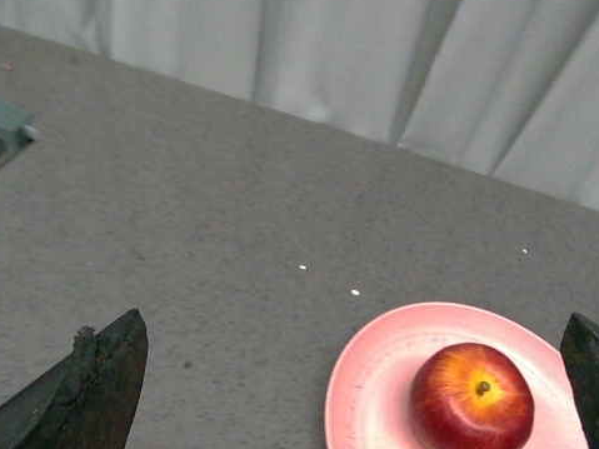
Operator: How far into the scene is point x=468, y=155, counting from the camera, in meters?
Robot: It's about 0.643 meters away.
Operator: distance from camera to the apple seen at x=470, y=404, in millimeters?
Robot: Close to 307 millimeters.
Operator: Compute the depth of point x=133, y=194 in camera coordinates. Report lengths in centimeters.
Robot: 50.4 centimeters, roughly.
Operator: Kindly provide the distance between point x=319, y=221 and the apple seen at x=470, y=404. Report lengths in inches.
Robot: It comes to 10.2 inches.
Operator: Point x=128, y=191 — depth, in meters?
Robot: Looks like 0.505 meters.
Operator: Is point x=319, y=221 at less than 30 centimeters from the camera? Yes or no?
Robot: no
